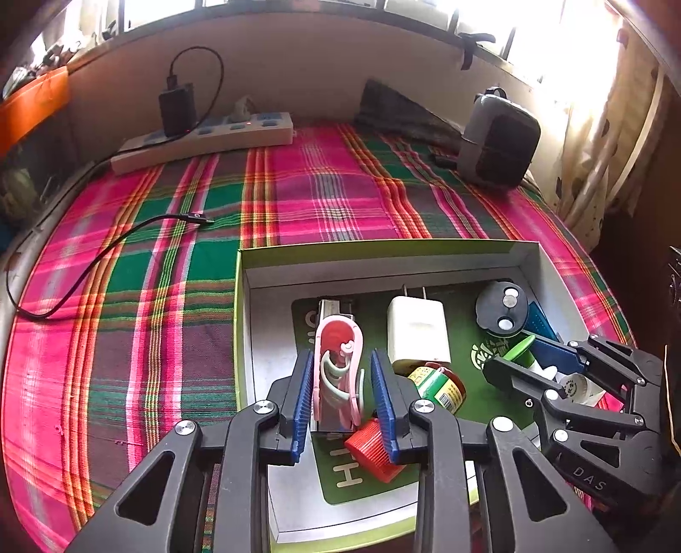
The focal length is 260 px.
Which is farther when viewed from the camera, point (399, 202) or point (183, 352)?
point (399, 202)

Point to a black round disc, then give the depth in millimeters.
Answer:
(502,312), 154 millimeters

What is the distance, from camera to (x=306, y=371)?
0.102 meters

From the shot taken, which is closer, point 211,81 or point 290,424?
point 290,424

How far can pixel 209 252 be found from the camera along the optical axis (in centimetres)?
17.3

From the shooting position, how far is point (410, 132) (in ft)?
1.202

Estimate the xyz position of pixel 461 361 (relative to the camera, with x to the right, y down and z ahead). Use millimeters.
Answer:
(77, 45, 148)

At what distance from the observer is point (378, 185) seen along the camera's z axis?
24.5cm

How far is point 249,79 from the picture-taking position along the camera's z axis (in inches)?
11.16

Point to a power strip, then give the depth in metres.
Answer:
(204, 141), 0.252 metres

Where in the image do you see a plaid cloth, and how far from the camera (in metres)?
(149,255), 0.165 metres

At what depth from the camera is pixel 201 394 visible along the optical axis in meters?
0.117

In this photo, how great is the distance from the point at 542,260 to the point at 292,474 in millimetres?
244

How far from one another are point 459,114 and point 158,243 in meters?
0.522

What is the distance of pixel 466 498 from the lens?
0.040 m

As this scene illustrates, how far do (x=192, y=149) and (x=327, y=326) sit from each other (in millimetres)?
292

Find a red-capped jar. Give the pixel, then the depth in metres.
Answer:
[438, 385], 0.105 metres

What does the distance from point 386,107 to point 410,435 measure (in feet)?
1.460

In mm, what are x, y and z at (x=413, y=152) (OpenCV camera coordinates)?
(107, -201, 337)

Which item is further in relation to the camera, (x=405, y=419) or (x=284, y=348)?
(x=284, y=348)

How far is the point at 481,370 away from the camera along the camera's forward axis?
14.6 cm

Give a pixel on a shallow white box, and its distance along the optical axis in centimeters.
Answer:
(528, 249), 18.6 centimeters

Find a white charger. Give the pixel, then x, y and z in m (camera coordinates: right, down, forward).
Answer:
(417, 335), at (0.041, 0.025, 0.132)
